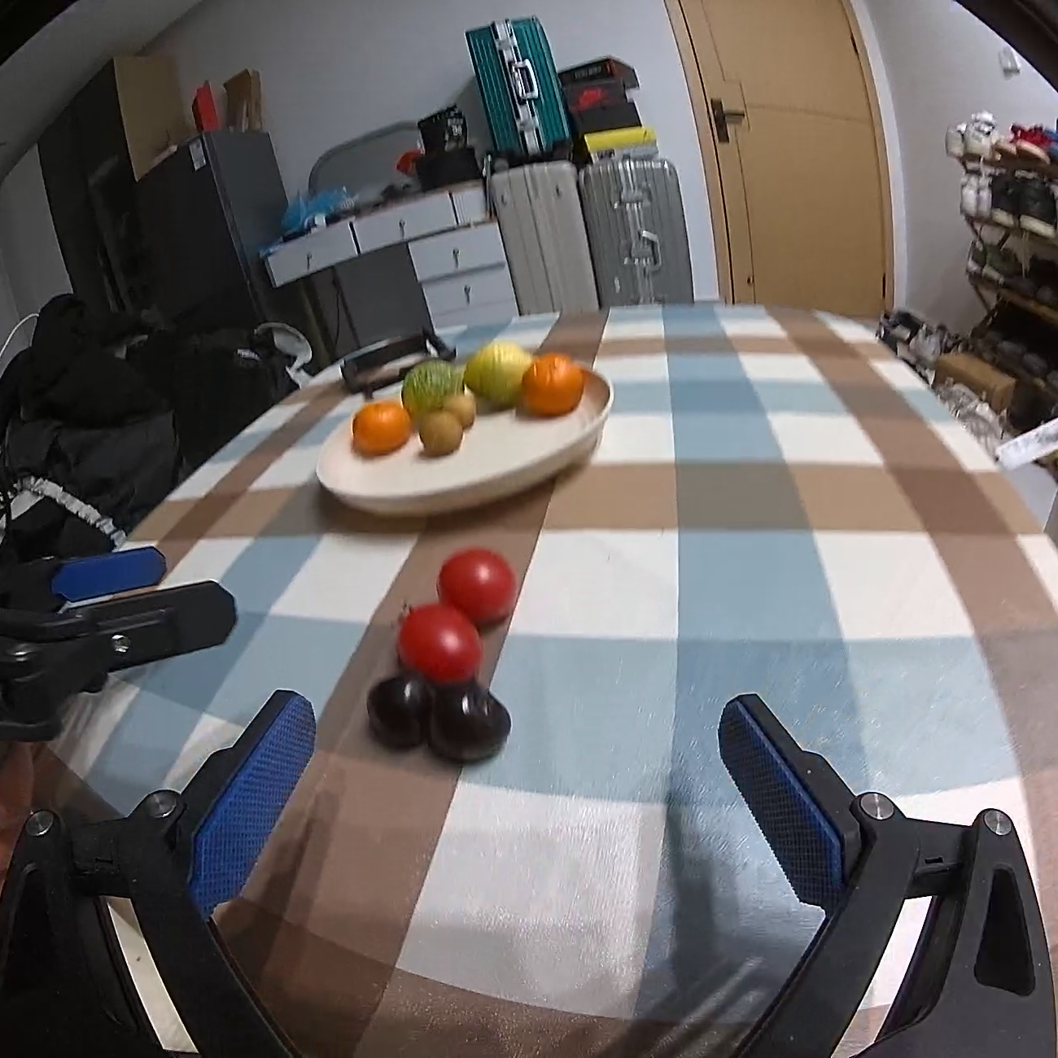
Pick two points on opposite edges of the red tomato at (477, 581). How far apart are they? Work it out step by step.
Actual size: about 3.3 cm
Opposite edges: (446, 561), (513, 606)
Apparent size = sqrt((513 - 446)^2 + (606 - 561)^2) = 81 px
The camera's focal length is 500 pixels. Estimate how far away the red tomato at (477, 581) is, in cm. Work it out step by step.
Depth = focal length * actual size / apparent size = 500 * 3.3 / 81 = 20.4 cm
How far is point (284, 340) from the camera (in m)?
1.086
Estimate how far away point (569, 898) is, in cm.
11.7
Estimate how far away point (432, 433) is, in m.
0.325
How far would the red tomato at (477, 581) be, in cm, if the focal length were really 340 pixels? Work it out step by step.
Depth = focal length * actual size / apparent size = 340 * 3.3 / 81 = 13.9 cm
